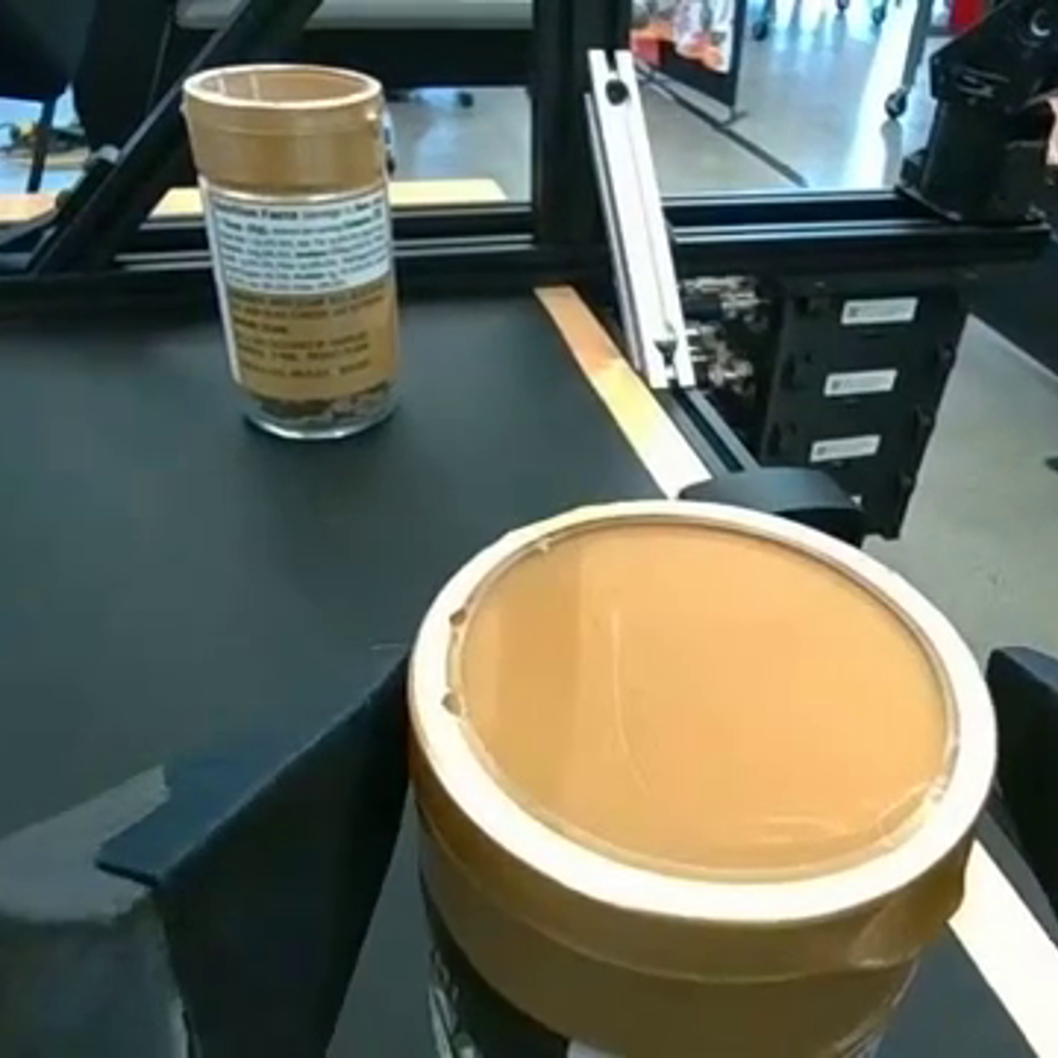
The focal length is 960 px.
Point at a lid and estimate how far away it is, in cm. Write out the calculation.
Position in the image: (692, 677)
Edge pixels: (415, 711), (988, 711)
Span in the image = 988 - 415 = 573 px
True span ≈ 5.4 cm
Distance = focal length × true span / span in the image = 960 × 5.4 / 573 = 9.0 cm
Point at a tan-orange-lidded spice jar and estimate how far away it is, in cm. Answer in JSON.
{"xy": [286, 119], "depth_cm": 27.3}
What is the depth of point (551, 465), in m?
0.331
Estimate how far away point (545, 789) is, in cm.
8.2
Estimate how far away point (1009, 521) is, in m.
1.730
